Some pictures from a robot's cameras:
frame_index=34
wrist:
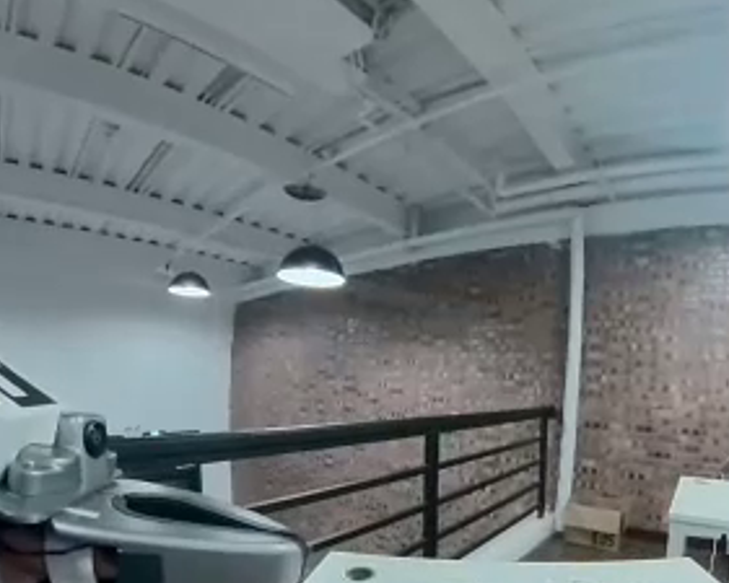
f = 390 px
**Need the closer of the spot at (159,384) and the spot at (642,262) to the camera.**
The spot at (642,262)

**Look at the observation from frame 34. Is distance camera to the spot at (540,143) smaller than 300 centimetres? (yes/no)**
Yes

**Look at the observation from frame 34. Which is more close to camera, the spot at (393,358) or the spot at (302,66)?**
The spot at (302,66)

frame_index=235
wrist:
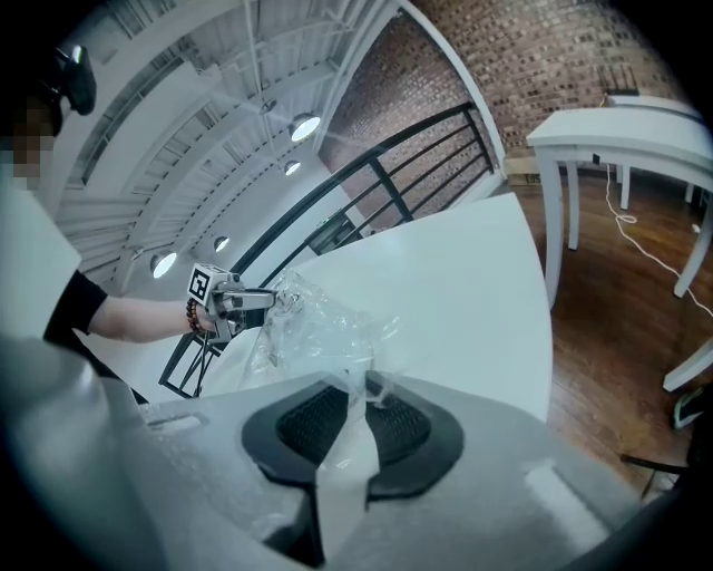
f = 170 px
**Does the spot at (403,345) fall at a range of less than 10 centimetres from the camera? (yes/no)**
No

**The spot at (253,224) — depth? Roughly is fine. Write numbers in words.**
Four hundred eighty-nine centimetres

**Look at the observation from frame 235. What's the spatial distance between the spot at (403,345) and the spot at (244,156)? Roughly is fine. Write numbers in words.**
Five hundred four centimetres

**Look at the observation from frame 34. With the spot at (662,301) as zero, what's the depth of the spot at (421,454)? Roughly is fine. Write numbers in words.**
One hundred twenty-five centimetres

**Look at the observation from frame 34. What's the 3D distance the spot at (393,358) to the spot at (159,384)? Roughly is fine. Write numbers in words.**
Three hundred seventy-six centimetres

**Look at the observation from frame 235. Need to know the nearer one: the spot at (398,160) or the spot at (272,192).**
The spot at (398,160)

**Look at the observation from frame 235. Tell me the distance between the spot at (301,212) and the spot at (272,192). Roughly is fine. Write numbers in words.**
Five hundred eighteen centimetres

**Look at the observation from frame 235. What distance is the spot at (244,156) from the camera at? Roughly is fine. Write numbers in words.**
Two hundred ninety-seven centimetres

